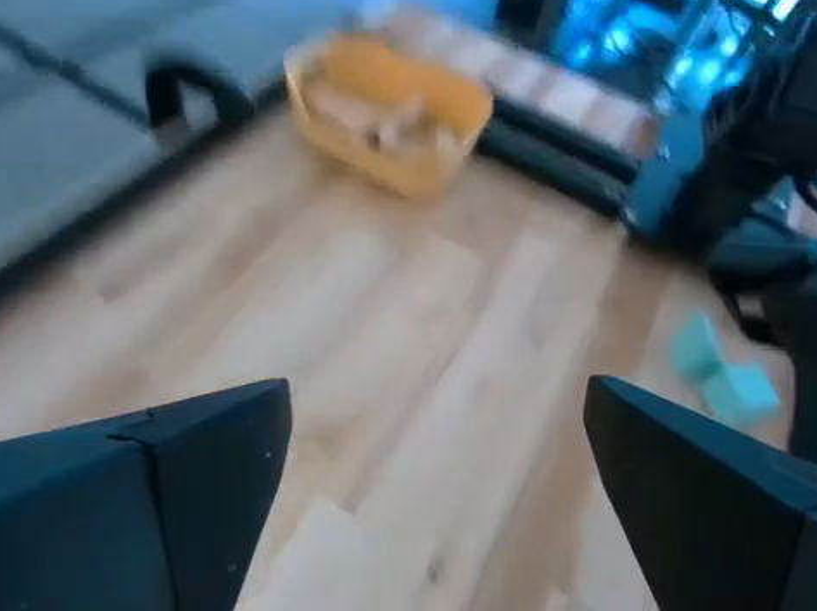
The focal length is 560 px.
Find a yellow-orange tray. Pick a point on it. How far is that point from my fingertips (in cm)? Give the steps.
Where the fingertips would meet: pixel (437, 403), depth ≈ 11.0 cm
Yellow-orange tray: pixel (389, 104), depth ≈ 48.6 cm
Ahead = object depth - fingertip depth = 48.6 - 11.0 = 37.6 cm
Right of the fingertips ≈ -0.7 cm
Down from the fingertips ≈ -19.5 cm
Total distance = √(ahead² + right² + down²) = √(37.6² + (-0.7)² + (-19.5)²) = 42.4 cm
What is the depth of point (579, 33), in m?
2.115
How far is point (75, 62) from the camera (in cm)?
179.2
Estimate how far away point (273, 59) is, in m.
1.949
